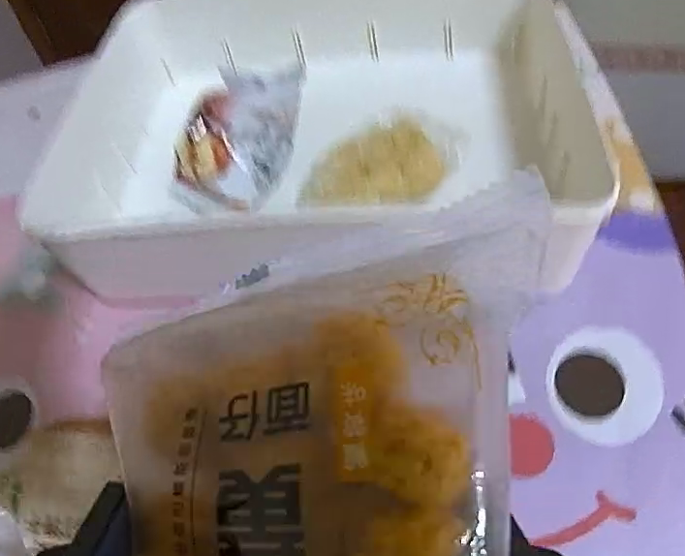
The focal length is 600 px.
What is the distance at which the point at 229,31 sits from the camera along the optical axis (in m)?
0.443

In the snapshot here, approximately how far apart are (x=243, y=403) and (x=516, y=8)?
1.333 feet

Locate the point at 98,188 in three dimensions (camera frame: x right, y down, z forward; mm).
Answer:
(-162, -63, 372)

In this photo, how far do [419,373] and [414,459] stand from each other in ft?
0.044

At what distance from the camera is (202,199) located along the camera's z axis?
0.397 meters

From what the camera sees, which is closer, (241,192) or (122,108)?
(241,192)

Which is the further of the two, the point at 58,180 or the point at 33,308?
the point at 33,308

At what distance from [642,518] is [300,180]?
0.962ft

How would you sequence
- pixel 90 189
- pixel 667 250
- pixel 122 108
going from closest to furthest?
1. pixel 667 250
2. pixel 90 189
3. pixel 122 108

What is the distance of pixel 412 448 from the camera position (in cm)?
8.4

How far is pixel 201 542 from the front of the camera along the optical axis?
3.61 inches

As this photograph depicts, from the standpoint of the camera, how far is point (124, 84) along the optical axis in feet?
1.333

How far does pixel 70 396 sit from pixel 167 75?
0.285 m

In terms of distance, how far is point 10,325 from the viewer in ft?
1.201

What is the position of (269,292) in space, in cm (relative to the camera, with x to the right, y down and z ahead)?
(-1.4, 0.3, 11.2)

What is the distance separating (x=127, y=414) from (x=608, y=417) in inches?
9.81

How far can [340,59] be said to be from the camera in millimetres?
460

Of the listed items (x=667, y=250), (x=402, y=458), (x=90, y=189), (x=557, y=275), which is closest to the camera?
(x=402, y=458)

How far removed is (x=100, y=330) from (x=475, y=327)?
31.4 cm

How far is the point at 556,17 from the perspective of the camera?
334mm

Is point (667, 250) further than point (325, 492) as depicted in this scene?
Yes

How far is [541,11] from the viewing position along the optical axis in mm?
365

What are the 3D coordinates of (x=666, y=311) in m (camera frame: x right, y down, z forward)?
(0.188, 0.015, 0.307)
